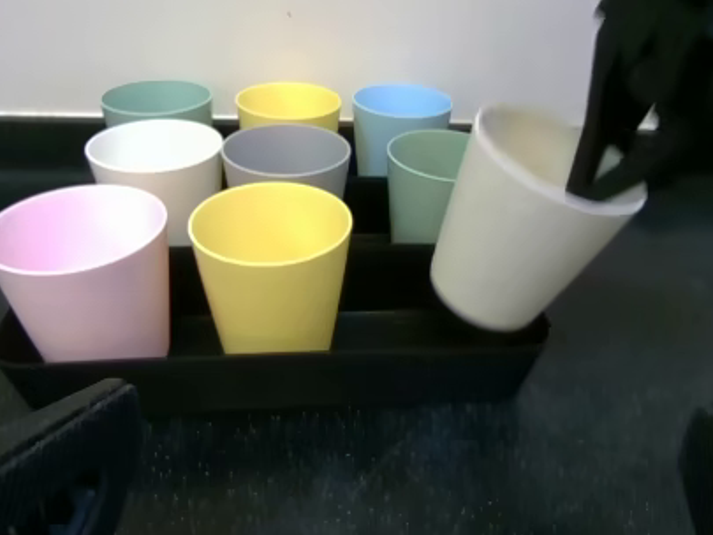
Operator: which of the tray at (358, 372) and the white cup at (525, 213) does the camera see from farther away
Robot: tray
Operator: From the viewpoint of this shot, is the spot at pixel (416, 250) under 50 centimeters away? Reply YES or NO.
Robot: YES
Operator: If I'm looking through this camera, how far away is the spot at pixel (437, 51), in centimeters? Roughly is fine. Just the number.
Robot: 45
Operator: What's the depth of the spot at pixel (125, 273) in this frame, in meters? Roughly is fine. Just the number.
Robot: 0.24
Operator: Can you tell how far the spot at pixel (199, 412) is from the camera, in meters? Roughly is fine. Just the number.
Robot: 0.28
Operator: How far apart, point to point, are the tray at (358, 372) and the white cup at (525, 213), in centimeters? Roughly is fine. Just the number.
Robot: 11
